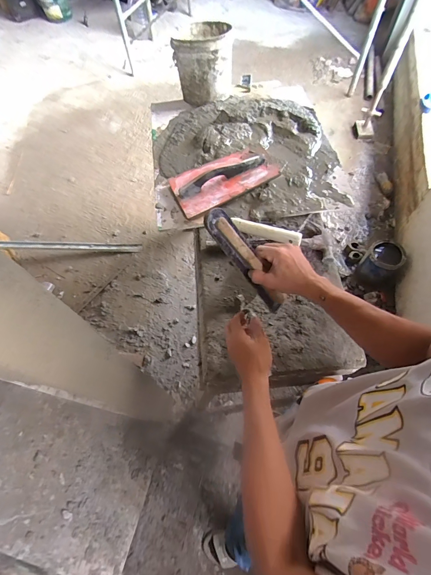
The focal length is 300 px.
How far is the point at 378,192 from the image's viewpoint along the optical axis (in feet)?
6.369

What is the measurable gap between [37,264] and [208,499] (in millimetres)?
1546

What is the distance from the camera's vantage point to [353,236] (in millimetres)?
1787

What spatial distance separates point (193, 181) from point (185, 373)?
95.1 centimetres

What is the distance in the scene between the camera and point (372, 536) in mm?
214

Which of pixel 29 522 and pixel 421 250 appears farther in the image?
pixel 421 250

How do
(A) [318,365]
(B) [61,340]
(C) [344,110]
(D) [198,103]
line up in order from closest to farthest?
(B) [61,340] → (A) [318,365] → (D) [198,103] → (C) [344,110]

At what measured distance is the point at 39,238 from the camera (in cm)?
189.0

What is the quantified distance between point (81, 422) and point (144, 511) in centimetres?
47.9

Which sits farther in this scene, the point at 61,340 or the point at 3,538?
the point at 3,538

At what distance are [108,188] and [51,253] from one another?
61.0 cm

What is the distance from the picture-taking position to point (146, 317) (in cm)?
160.5

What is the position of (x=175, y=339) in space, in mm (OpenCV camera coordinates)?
(-207, 265, 1544)

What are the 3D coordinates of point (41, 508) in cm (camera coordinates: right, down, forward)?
(-71.6, 90.7, 123.2)

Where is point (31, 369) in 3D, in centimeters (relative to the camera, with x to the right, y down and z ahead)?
(-24.1, 10.7, 39.3)

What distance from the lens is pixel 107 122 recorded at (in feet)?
7.936

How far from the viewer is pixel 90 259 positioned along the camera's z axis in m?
1.771

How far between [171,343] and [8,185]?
171.4cm

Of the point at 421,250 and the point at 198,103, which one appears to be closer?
the point at 198,103

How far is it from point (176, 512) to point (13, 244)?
62.98 inches

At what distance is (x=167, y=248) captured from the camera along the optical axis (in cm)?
180.7

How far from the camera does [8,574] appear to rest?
3.790ft

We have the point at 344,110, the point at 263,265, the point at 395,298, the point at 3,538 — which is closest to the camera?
the point at 263,265
